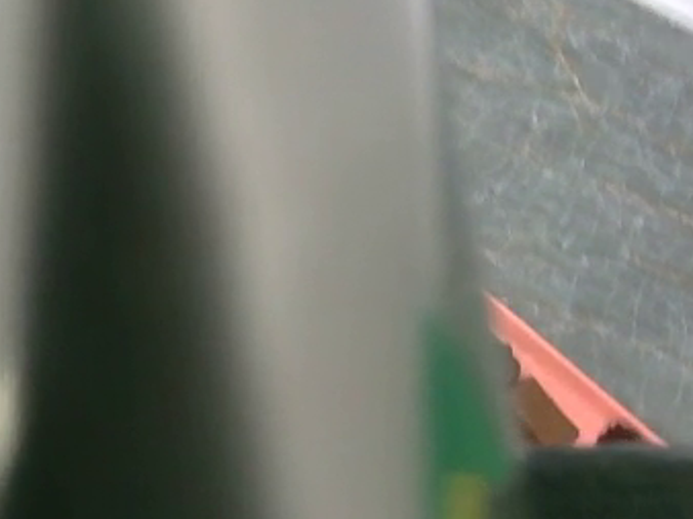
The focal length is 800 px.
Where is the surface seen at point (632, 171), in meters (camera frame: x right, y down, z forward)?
(0.163, -0.051, 0.476)

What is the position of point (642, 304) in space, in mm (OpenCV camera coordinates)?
(153, 23, 436)

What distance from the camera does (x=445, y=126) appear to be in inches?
19.24

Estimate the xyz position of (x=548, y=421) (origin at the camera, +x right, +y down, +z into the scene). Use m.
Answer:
(0.092, 0.074, 0.385)

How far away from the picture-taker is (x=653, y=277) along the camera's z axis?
1.455ft

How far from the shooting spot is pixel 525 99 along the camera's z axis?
0.50m

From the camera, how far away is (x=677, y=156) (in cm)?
48.2

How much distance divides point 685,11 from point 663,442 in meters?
0.29

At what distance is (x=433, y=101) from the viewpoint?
0.50m

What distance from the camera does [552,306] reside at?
17.01 inches

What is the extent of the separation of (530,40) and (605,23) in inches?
2.11

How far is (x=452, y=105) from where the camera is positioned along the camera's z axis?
0.49m

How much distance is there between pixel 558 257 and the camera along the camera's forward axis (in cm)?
44.7

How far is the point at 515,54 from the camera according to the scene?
51.5cm

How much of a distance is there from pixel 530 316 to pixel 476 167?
96 millimetres

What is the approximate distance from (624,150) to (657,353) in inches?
4.97

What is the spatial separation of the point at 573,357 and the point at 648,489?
1.308 feet
